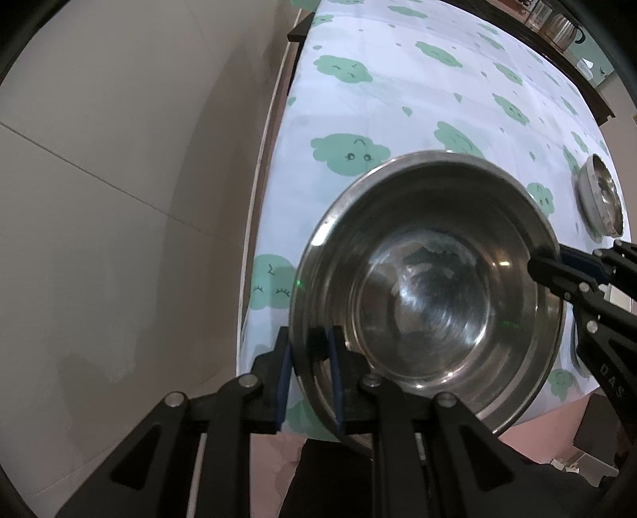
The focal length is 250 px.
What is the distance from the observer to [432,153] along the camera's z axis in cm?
9.7

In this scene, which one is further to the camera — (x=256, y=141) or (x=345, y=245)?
(x=256, y=141)

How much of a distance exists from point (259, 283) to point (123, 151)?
0.304 metres

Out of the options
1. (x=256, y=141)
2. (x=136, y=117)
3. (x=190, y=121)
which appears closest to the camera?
(x=136, y=117)

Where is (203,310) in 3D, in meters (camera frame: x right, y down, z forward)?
(-0.280, 0.096, 0.580)

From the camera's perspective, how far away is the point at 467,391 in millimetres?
133

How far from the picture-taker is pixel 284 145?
194mm

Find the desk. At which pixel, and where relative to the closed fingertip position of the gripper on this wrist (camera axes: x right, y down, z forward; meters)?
(398, 120), offset (0.084, -0.182, 0.060)

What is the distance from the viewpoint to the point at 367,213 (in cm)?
11.8

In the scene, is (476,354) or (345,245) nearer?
(345,245)

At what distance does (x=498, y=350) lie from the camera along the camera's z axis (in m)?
0.135

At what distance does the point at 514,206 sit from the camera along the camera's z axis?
0.339 feet

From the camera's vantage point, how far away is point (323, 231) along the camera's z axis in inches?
4.00

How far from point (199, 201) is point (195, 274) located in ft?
0.557

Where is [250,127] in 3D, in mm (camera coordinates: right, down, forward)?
(-217, -513, 731)

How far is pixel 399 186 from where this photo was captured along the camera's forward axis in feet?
0.370

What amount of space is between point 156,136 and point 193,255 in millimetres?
283

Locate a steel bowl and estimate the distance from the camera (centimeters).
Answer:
(428, 295), 15.5 centimeters

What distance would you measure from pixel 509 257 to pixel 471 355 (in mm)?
77
